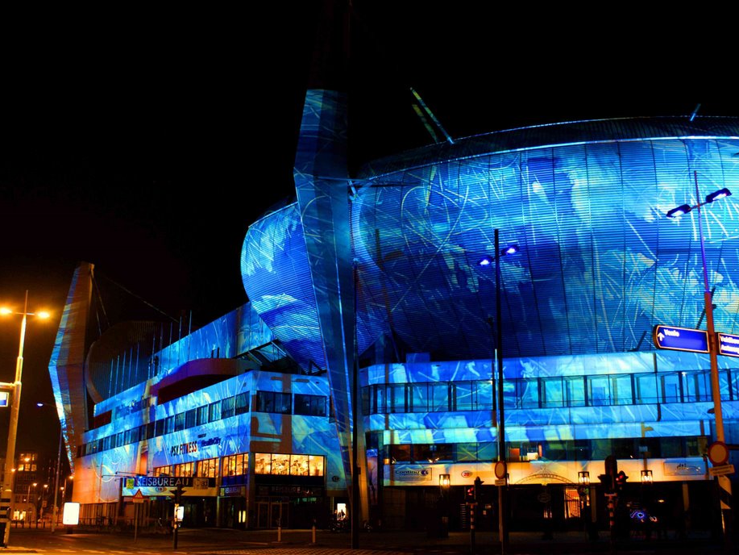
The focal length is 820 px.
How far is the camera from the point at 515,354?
5463cm

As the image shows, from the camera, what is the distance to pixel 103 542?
38055 millimetres

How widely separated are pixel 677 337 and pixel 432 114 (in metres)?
32.1

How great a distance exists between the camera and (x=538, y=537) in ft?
123

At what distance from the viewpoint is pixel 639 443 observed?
4746 cm

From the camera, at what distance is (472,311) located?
5269cm

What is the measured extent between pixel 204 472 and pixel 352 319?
21.1 metres

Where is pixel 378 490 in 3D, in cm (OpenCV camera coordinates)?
(56, 1344, 5159)

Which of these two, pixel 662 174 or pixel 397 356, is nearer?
pixel 662 174

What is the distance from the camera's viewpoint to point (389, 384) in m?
54.3

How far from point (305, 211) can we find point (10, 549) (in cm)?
2559

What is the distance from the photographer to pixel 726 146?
47.1 meters

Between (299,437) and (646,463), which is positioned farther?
(299,437)

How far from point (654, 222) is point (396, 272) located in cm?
1613

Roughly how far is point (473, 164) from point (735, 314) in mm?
18499

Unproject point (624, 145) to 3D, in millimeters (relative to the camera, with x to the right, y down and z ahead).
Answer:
(15019, -7747, 47845)

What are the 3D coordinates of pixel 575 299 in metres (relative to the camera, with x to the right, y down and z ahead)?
(12.81, 1.38, 50.61)

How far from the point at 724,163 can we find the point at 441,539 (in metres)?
26.9

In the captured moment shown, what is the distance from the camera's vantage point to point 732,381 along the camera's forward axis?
153 ft

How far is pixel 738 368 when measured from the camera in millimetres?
46880
